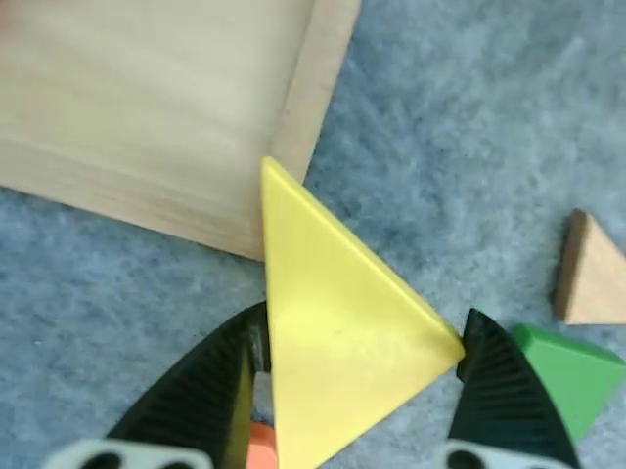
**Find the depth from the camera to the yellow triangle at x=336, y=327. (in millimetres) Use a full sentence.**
The camera depth at the yellow triangle at x=336, y=327 is 109 mm.

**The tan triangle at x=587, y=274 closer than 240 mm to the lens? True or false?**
true

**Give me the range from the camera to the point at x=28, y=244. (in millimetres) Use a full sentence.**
In camera coordinates, the point at x=28, y=244 has a depth of 126 mm.

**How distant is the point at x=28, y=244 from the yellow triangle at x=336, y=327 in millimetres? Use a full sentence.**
The distance of the yellow triangle at x=336, y=327 from the point at x=28, y=244 is about 91 mm.

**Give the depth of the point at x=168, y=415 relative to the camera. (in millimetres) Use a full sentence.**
The estimated depth of the point at x=168, y=415 from the camera is 81 mm.

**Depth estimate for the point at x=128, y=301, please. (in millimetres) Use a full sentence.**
The camera sees the point at x=128, y=301 at a depth of 133 mm.

